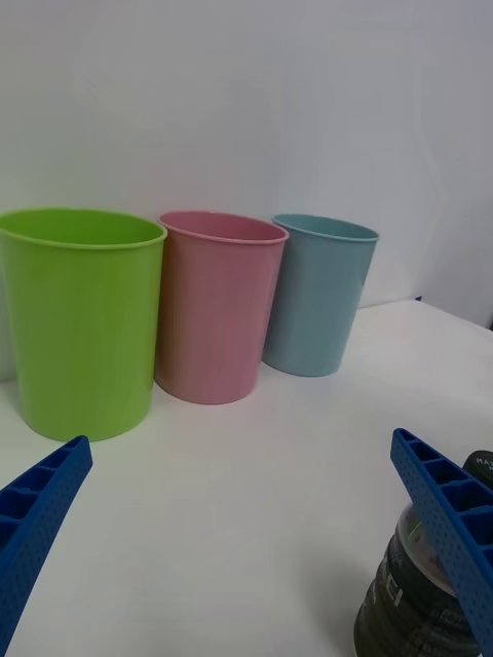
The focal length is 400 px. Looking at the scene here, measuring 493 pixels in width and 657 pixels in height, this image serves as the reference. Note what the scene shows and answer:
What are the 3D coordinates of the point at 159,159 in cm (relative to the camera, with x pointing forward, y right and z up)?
(51.8, -11.0, 22.1)

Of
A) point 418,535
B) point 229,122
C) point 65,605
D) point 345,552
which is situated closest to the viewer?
point 418,535

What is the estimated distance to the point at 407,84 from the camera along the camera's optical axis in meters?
0.707

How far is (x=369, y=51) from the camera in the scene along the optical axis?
0.630 m

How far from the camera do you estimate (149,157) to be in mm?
509

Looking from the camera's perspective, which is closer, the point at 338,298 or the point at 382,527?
the point at 382,527

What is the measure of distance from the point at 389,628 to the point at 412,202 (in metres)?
0.828

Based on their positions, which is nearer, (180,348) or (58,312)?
(58,312)

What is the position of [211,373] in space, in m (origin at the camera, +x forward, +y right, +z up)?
(0.517, -0.043, -0.054)

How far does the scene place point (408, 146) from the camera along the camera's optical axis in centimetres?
78.2

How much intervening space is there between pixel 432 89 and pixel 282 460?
28.92 inches

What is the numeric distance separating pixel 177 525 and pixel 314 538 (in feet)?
0.416

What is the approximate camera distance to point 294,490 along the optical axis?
1.382 feet

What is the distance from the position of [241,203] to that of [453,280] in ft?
2.685

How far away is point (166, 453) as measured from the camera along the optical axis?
0.447 metres

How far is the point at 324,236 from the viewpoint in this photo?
54.1 cm

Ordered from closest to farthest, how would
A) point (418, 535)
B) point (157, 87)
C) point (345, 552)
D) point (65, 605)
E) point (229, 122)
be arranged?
point (418, 535)
point (65, 605)
point (345, 552)
point (157, 87)
point (229, 122)

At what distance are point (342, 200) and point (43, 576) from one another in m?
0.703

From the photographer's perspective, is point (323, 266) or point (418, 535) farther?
point (323, 266)

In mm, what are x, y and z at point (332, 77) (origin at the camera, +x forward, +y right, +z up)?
(613, 134, 388)

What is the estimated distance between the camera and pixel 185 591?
0.310 metres

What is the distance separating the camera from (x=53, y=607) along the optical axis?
0.290 meters

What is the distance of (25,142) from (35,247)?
0.541 ft
